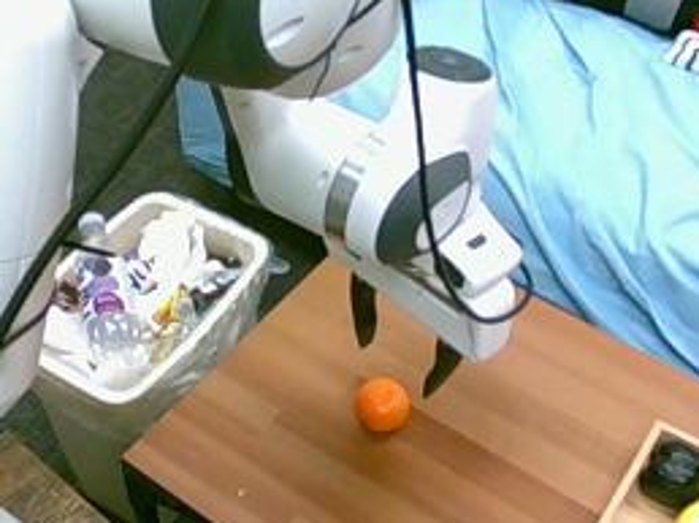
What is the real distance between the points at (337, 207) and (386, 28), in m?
0.219
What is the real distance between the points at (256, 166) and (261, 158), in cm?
1.0
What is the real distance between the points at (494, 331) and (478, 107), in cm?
20.4
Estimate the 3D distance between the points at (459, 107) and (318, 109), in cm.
10.6
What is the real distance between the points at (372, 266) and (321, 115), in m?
0.216
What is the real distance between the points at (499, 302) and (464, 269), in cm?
5.0
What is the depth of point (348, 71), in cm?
60.3
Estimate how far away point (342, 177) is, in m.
0.786
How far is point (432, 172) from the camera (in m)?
0.780
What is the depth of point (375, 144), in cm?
78.8
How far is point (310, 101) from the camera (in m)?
0.825
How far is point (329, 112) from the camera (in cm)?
81.9
